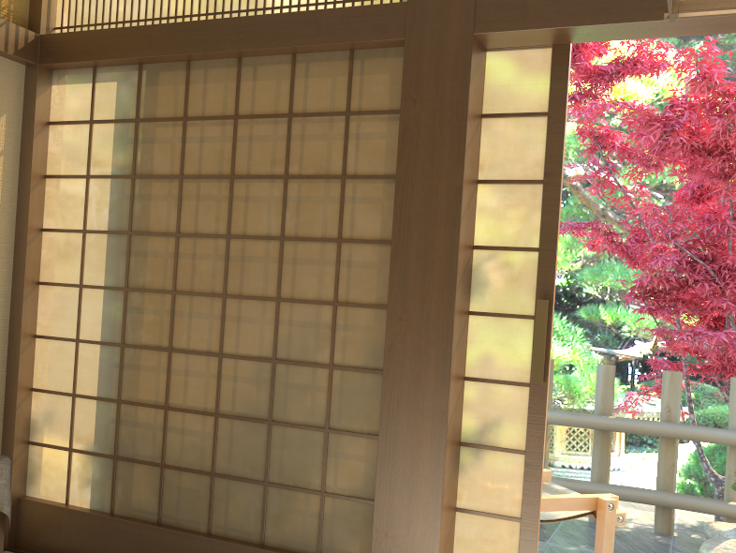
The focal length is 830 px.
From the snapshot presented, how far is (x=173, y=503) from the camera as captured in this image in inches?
138

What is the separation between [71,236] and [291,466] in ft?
4.91

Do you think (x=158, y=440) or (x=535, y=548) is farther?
(x=158, y=440)

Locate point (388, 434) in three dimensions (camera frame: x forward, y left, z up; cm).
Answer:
(306, -7, -58)

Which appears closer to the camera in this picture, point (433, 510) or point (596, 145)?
point (433, 510)

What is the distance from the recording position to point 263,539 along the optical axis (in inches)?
131

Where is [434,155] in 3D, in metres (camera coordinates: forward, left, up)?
(3.05, -0.24, 0.44)

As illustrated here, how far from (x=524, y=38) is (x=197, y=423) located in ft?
6.59

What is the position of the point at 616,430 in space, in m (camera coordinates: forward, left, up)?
(5.34, -1.58, -0.98)

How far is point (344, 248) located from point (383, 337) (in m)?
0.38

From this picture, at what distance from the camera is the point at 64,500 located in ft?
12.2

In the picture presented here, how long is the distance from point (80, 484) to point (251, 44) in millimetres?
2082

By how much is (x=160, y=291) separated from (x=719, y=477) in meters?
4.41

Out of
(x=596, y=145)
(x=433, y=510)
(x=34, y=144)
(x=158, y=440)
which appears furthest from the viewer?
(x=596, y=145)

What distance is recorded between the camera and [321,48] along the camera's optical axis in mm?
3291

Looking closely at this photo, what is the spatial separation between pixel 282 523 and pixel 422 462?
70 centimetres

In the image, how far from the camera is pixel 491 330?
3.15 metres

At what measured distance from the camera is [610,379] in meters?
5.45

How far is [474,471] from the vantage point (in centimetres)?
314

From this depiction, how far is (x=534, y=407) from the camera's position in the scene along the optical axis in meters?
3.06

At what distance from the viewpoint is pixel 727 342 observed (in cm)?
535

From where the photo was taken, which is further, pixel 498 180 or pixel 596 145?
pixel 596 145

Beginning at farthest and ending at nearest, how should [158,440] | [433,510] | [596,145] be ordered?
[596,145], [158,440], [433,510]
